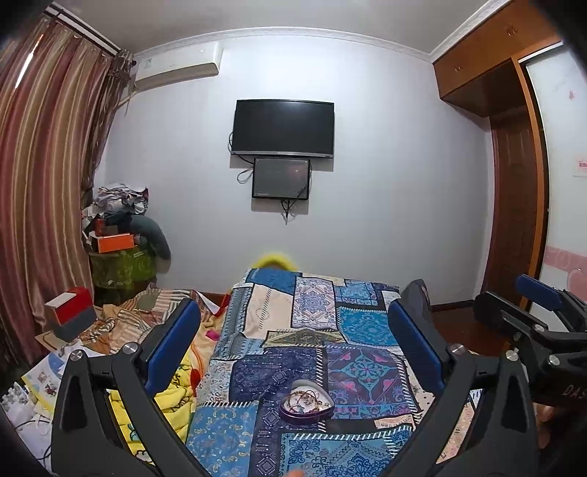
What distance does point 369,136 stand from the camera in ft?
5.12

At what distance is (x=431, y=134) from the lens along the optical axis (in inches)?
61.18

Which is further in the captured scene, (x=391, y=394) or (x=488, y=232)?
(x=488, y=232)

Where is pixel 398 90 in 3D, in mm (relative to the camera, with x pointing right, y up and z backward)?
(896, 1256, -1490)

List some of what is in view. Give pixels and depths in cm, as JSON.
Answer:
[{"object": "patchwork quilt", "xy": [312, 352], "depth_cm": 49.9}, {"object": "small heart-shaped tin", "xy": [306, 403], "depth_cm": 33.4}]

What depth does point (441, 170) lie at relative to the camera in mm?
1604

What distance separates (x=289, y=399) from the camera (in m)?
0.34

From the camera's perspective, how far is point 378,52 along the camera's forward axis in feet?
4.66

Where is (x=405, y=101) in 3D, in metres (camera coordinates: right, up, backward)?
(0.948, 1.155, -1.507)

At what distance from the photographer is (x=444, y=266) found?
1730 mm

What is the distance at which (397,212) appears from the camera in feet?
5.42

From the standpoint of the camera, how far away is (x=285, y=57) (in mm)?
1438

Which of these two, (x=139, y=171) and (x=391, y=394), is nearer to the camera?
(x=391, y=394)

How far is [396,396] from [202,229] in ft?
5.38

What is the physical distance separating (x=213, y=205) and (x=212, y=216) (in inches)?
3.31

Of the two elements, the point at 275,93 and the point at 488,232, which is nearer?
the point at 275,93

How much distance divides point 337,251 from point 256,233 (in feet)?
2.06

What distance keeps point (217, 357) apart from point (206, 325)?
27.1 cm
